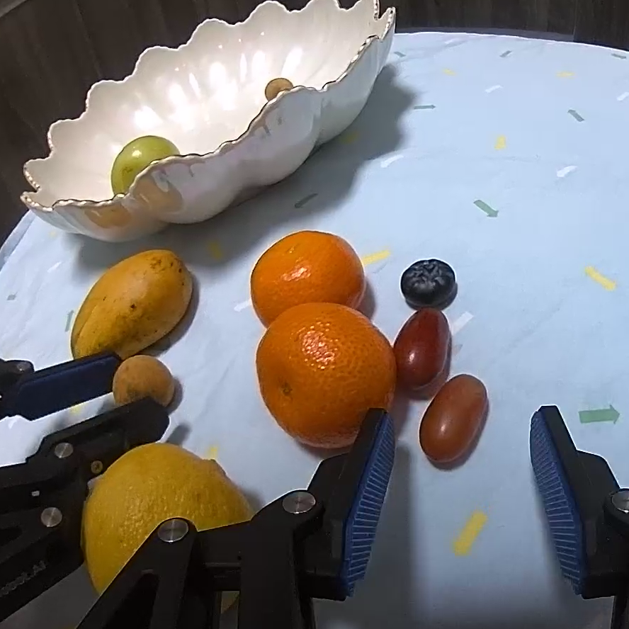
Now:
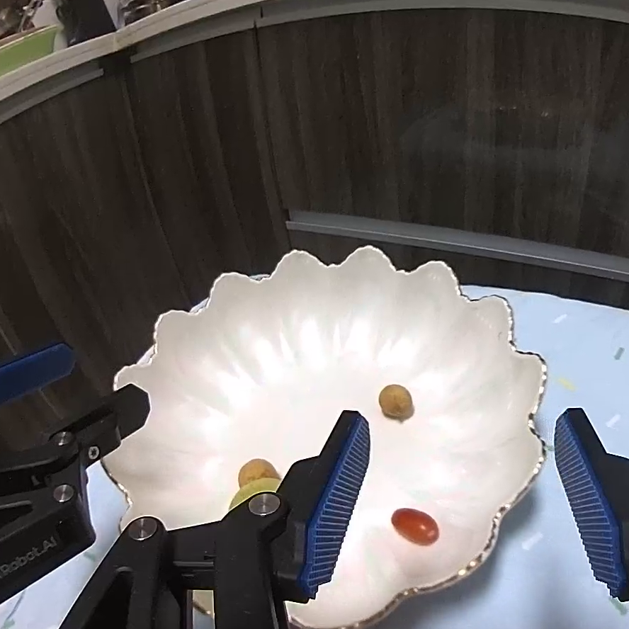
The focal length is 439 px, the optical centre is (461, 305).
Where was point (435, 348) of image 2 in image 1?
[322, 56]
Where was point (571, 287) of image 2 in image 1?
hidden
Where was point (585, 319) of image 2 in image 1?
[476, 40]
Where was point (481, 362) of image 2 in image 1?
[355, 46]
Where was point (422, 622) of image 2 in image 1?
[268, 239]
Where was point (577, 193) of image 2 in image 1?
out of view
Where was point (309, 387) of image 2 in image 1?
[213, 114]
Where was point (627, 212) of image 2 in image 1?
out of view
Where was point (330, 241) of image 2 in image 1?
hidden
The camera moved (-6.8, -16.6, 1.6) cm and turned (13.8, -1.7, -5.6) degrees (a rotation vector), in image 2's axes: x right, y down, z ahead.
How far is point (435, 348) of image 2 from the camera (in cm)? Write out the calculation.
Match in image 1: (322, 56)
Lens distortion: too large to triangulate
Depth by eye ≈ 32.8 cm
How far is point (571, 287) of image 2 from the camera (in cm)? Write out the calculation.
Match in image 1: hidden, so can't triangulate
Depth by eye ≈ 61.3 cm
